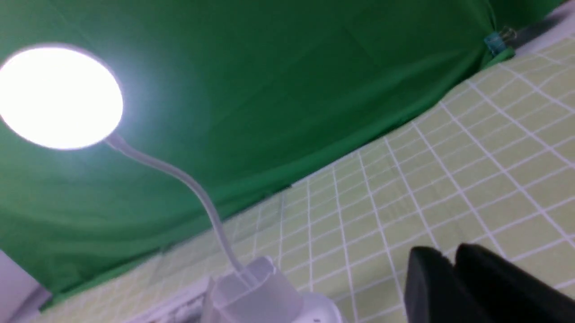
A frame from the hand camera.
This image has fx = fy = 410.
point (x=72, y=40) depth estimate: 61.7 centimeters
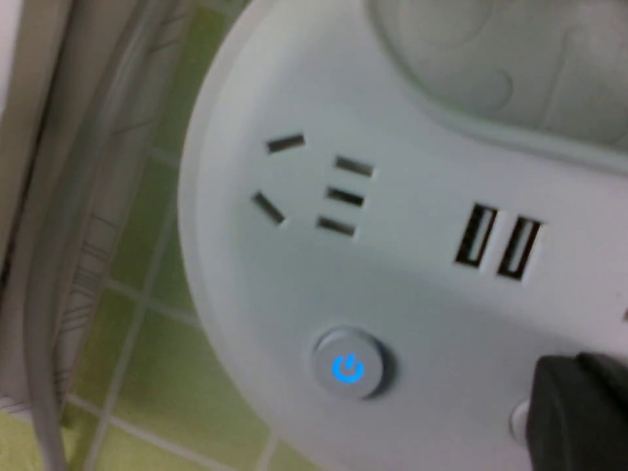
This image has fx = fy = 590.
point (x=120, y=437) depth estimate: 17.7 centimeters
